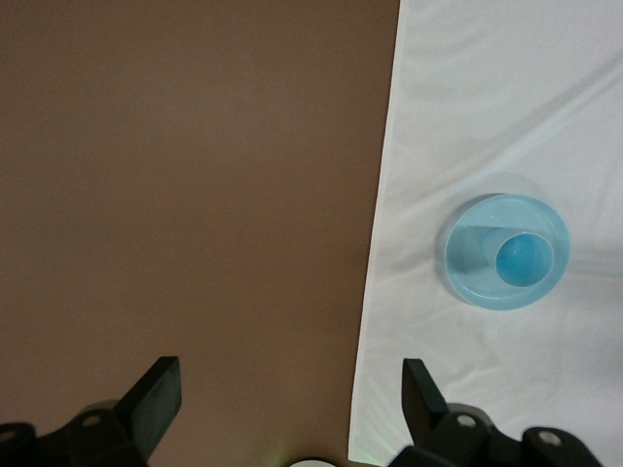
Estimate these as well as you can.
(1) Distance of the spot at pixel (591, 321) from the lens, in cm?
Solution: 60.0 cm
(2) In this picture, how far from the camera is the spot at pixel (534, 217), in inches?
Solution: 22.2 in
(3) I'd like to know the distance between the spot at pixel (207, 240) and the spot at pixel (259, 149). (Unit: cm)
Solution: 17.2 cm
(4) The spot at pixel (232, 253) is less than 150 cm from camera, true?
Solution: yep
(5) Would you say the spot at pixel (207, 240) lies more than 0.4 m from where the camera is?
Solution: yep
